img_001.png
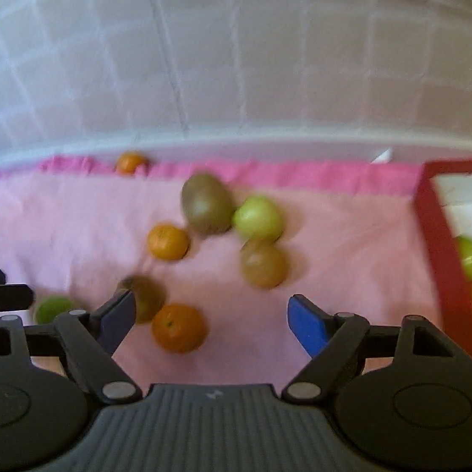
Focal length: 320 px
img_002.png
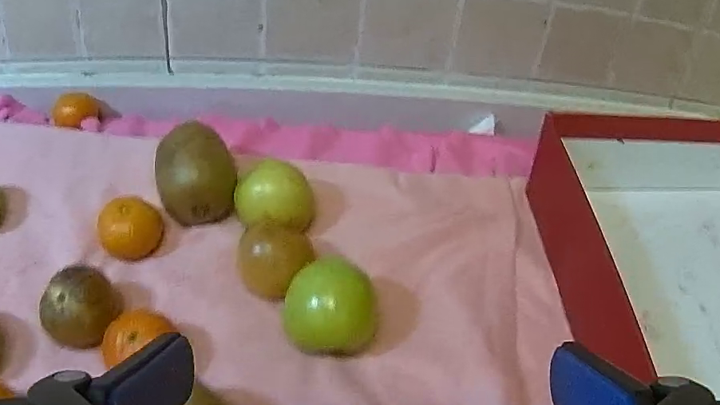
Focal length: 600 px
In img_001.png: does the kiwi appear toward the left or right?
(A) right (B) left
(B) left
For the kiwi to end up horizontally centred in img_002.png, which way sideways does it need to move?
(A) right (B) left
(A) right
